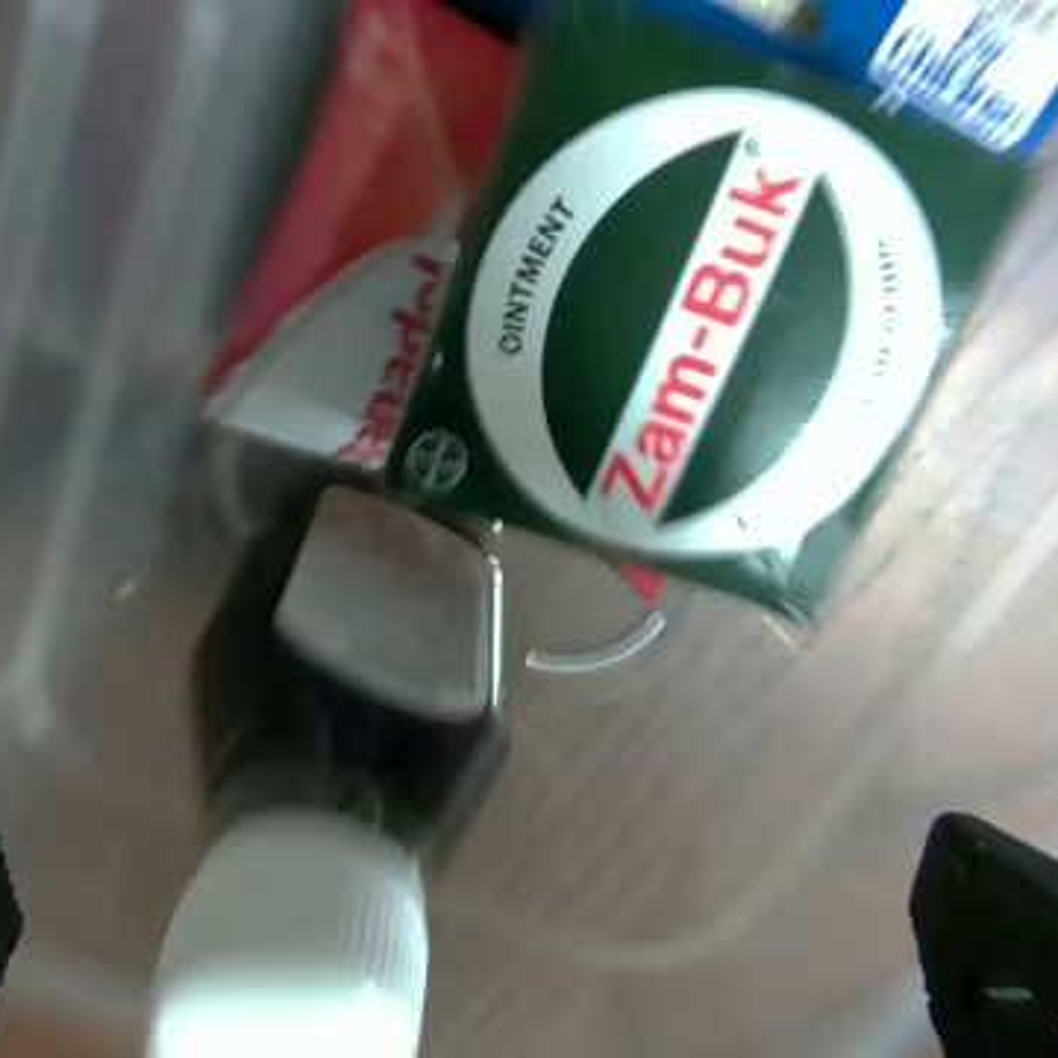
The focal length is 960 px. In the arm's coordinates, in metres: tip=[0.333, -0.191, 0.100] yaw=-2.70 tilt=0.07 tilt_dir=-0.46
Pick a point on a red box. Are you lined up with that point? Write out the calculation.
Red box: at (345, 336)
Where the gripper would land: (444, 659)
Error right in the image ≈ -0.016 m
Error up in the image ≈ 0.039 m
Image right, in the arm's axes = (cos(yaw), sin(yaw)) = (cos(-2.70), sin(-2.70)) = (-0.904, -0.427)
Image up, in the arm's axes = (-sin(yaw), cos(yaw)) = (0.427, -0.904)
Move = error right × image right + error up × image up = -0.016 × (-0.904, -0.427) + 0.039 × (0.427, -0.904) = (0.031, -0.028) m
New position = tip + move = (0.333, -0.191) + (0.031, -0.028) = (0.364, -0.219) m
Length of the move = √(0.031² + (-0.028)²) = 0.042 m
Lined up (within 0.02 m)? 0.042 ≥ 0.02, so no
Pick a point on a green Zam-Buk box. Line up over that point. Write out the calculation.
Green Zam-Buk box: at (712, 324)
Where the gripper would land: (444, 659)
Error right in the image ≈ 0.031 m
Error up in the image ≈ 0.046 m
Image right, in the arm's axes = (cos(yaw), sin(yaw)) = (cos(-2.70), sin(-2.70)) = (-0.904, -0.427)
Image up, in the arm's axes = (-sin(yaw), cos(yaw)) = (0.427, -0.904)
Move = error right × image right + error up × image up = 0.031 × (-0.904, -0.427) + 0.046 × (0.427, -0.904) = (-0.008, -0.055) m
New position = tip + move = (0.333, -0.191) + (-0.008, -0.055) = (0.325, -0.246) m
Length of the move = √((-0.008)² + (-0.055)²) = 0.056 m
Lined up already (within 0.02 m)? 0.056 ≥ 0.02, so no
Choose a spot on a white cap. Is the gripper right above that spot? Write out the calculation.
White cap: at (292, 918)
Where the gripper would land: (444, 659)
Error right in the image ≈ -0.014 m
Error up in the image ≈ -0.009 m
Image right, in the arm's axes = (cos(yaw), sin(yaw)) = (cos(-2.70), sin(-2.70)) = (-0.904, -0.427)
Image up, in the arm's axes = (-sin(yaw), cos(yaw)) = (0.427, -0.904)
Move = error right × image right + error up × image up = -0.014 × (-0.904, -0.427) + (-0.009) × (0.427, -0.904) = (0.009, 0.014) m
New position = tip + move = (0.333, -0.191) + (0.009, 0.014) = (0.342, -0.177) m
Length of the move = √(0.009² + 0.014²) = 0.017 m
Lined up (within 0.02 m)? 0.017 < 0.02, so yes
